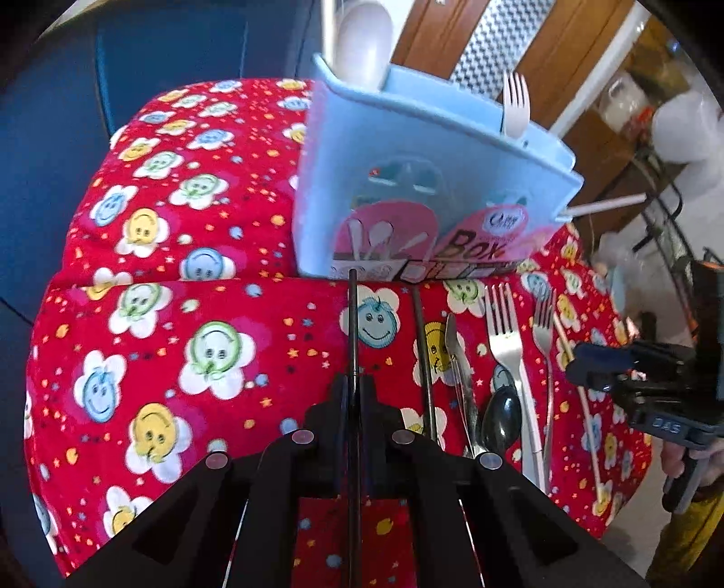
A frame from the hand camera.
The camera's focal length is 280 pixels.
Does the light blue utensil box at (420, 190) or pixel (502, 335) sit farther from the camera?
Pixel (502, 335).

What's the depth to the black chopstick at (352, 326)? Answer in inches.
Approx. 5.6in.

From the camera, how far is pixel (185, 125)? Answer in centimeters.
Approx. 19.3cm.

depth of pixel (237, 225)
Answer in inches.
Approx. 6.7in.

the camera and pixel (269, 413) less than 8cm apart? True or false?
False.

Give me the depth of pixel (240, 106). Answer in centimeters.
Approx. 22.5cm.

